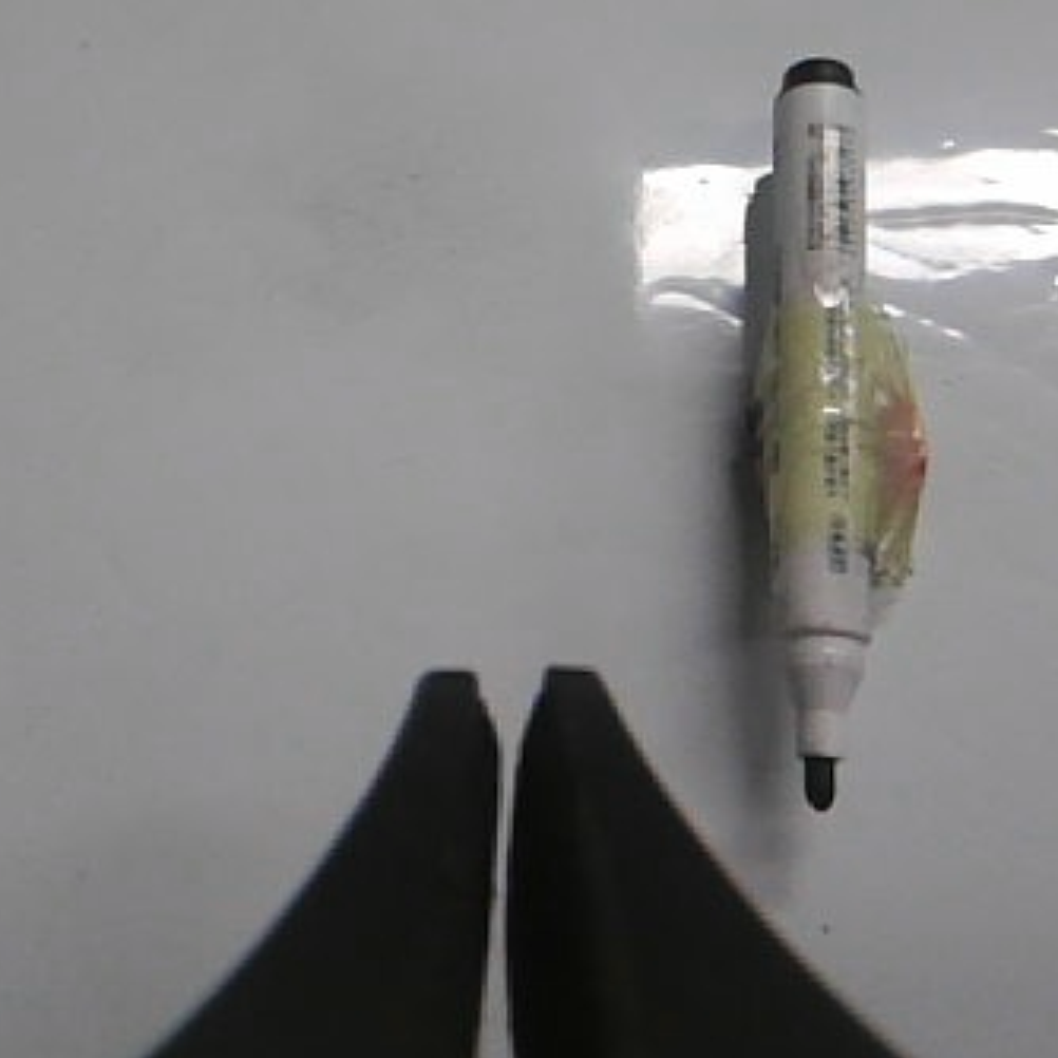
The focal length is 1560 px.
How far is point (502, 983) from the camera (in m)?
0.102
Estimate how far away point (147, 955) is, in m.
0.249
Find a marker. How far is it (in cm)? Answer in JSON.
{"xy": [834, 384], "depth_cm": 25.6}
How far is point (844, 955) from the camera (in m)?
0.248
